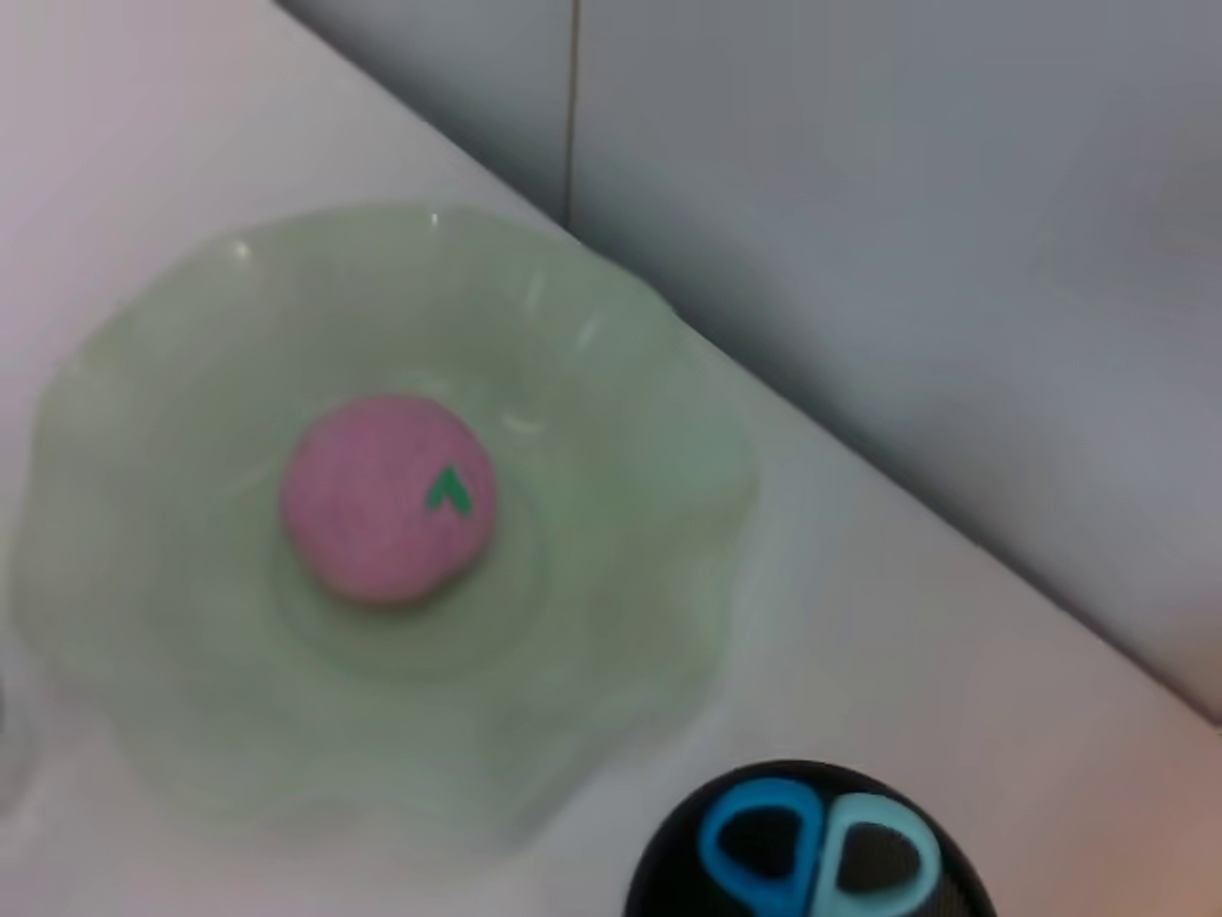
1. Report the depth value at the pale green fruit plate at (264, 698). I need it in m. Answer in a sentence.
The range from the camera to the pale green fruit plate at (264, 698) is 0.367 m.
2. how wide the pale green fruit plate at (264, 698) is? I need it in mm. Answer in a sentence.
To fit around the pale green fruit plate at (264, 698), the fingers should spread 214 mm.
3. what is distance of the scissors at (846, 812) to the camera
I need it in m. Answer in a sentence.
In camera coordinates, the scissors at (846, 812) has a depth of 0.255 m.
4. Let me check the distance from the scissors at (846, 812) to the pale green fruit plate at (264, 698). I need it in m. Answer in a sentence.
Going straight from the scissors at (846, 812) to the pale green fruit plate at (264, 698) covers 0.198 m.
